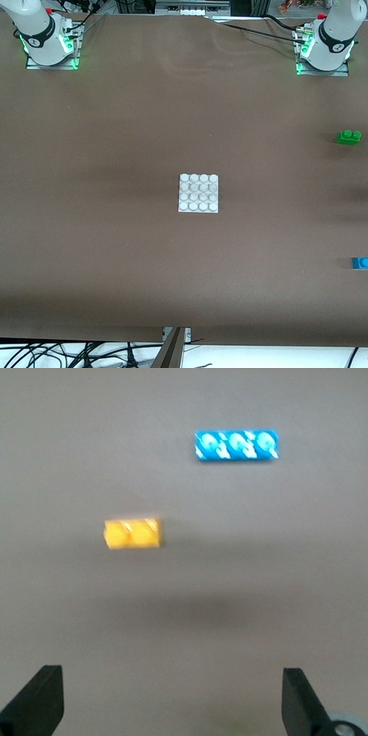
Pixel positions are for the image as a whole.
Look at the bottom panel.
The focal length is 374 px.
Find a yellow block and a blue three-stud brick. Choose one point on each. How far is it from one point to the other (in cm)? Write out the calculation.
Yellow block: pixel (133, 534), depth ≈ 44.0 cm
Blue three-stud brick: pixel (236, 447), depth ≈ 42.3 cm
Difference in the image plane ≈ 15.6 cm
Depth difference = 44.0 − 42.3 = 1.7 cm
Total distance = √(difference in the image plane² + depth difference²) = √(15.6² + 1.7²) = 15.7 cm
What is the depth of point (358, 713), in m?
0.508
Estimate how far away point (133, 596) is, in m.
0.497
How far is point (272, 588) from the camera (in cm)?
49.0
